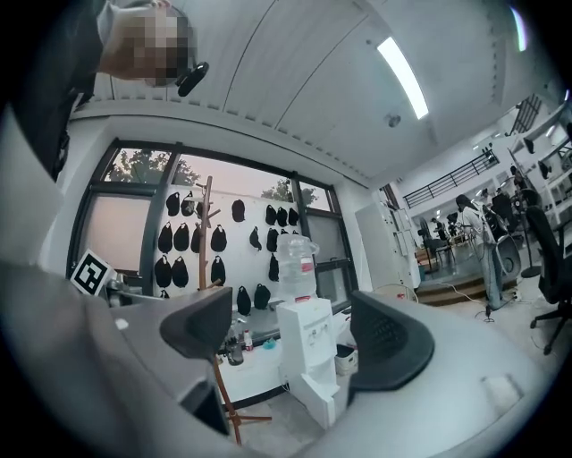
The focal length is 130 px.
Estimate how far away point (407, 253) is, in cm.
181.8
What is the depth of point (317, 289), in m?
1.652
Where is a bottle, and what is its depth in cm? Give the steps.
Location: (295, 251)
Edges: (279, 268), (314, 268)
Size in pixels = 314 - 279 = 35 px
Real size ≈ 24.9 cm
Distance = focal length · real size / size in pixels = 130 · 24.9 / 35 = 92.5 cm
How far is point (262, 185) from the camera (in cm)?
178.7
